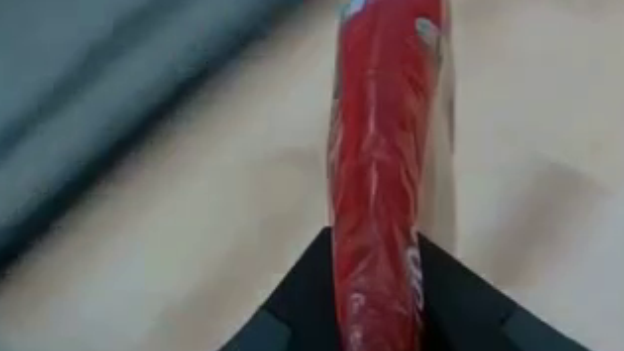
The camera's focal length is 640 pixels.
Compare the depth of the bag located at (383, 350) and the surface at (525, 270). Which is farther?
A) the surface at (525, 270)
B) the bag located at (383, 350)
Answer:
A)
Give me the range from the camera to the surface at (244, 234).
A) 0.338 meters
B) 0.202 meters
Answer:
A)
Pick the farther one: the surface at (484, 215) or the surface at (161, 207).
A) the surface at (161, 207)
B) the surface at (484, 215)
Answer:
A)
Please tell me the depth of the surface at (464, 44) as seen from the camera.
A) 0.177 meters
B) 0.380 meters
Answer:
B)
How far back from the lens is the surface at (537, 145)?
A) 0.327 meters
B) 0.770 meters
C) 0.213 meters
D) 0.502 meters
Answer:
A)
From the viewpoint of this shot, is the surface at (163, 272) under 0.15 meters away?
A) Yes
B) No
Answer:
B)
